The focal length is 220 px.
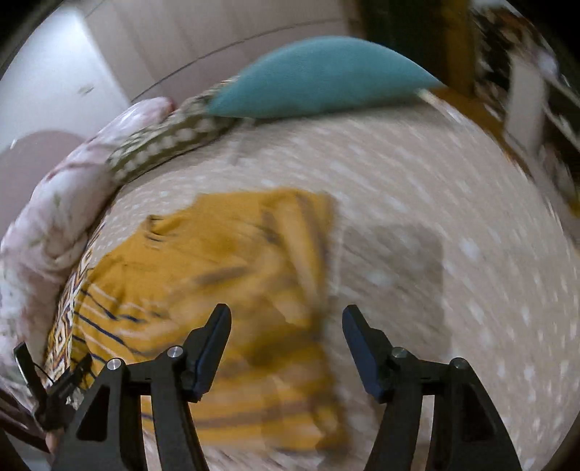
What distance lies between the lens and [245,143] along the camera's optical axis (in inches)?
15.23

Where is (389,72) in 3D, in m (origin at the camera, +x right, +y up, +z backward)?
(0.173, 0.299, -0.255)

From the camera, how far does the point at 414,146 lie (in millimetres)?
249

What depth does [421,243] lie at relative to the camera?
182 mm

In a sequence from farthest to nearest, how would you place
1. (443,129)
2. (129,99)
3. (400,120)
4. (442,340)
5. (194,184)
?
(129,99) > (194,184) > (400,120) > (443,129) > (442,340)

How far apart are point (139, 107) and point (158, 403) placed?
1.269 m

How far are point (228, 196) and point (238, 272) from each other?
0.125 metres

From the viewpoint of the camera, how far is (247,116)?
1.257ft

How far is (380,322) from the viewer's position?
0.525 feet

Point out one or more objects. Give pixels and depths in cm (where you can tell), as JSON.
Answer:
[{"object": "pink floral blanket", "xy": [61, 203]}, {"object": "teal cushion", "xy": [326, 76], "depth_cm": 29.4}, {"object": "quilt", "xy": [435, 188], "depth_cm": 20.7}, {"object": "sweater", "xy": [224, 275], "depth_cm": 19.1}, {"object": "bolster pillow", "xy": [170, 141], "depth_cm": 42.3}]

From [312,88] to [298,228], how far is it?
28.4cm

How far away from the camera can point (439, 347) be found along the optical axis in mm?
131

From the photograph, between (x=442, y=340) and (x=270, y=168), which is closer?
(x=442, y=340)

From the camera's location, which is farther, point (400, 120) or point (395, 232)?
point (400, 120)

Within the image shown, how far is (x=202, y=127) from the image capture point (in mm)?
402

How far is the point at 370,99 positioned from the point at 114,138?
77.7cm

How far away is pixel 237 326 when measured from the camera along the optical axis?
0.161 m

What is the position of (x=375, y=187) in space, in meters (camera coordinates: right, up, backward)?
(0.103, 0.072, -0.236)
